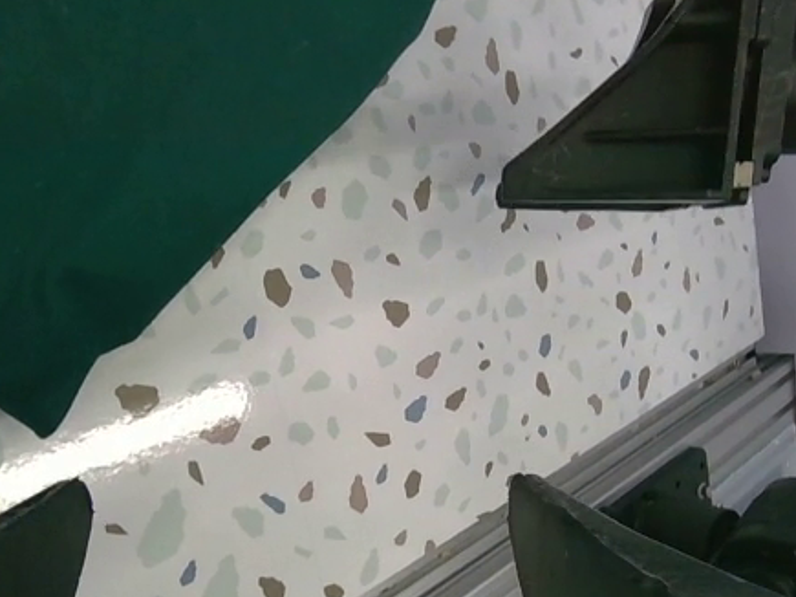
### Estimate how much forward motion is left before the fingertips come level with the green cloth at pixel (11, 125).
approximately 12.9cm

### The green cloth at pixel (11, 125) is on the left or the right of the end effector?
left

